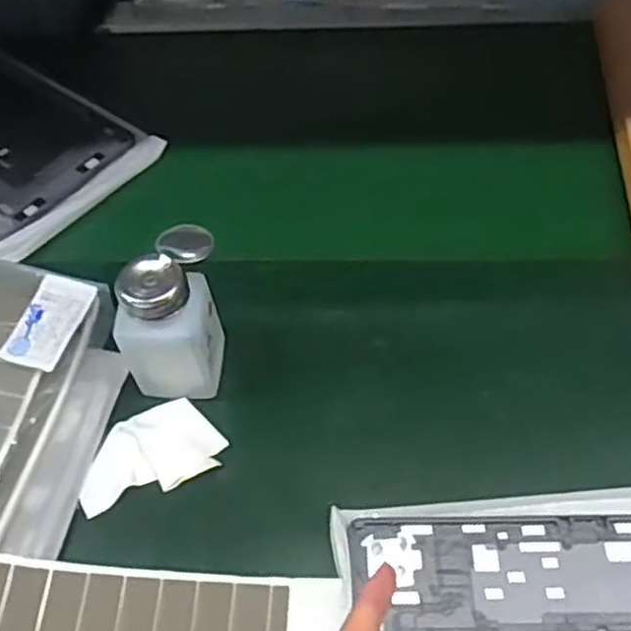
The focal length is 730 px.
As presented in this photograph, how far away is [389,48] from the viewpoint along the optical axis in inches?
28.86

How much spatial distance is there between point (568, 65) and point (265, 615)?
0.582m

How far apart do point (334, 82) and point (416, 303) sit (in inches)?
13.49

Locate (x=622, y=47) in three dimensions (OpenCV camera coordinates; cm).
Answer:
(26.4, -23.0, 62.7)

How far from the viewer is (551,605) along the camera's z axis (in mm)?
413

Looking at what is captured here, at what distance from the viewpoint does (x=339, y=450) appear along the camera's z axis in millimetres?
475

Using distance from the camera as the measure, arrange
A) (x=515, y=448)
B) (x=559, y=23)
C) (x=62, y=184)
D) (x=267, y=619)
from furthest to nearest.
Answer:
(x=559, y=23) → (x=62, y=184) → (x=515, y=448) → (x=267, y=619)

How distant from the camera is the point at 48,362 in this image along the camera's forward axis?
1.553 feet

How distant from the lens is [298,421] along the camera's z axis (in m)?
0.484

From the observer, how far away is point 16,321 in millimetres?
493

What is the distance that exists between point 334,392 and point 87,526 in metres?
0.179

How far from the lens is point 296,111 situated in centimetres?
76.4

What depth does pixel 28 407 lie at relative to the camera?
47.1 cm

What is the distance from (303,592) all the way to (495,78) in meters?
0.543

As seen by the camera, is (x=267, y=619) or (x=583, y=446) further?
(x=583, y=446)

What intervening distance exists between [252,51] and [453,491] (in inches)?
19.40

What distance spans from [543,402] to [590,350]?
0.051 meters

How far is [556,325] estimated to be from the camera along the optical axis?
19.87 inches

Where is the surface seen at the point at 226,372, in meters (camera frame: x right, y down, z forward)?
(-0.061, 0.040, 0.503)

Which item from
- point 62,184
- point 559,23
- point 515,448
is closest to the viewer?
point 515,448

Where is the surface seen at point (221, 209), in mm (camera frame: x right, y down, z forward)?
(-83, -95, 648)

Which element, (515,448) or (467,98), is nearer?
(515,448)

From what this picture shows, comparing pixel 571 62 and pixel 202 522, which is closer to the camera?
pixel 202 522
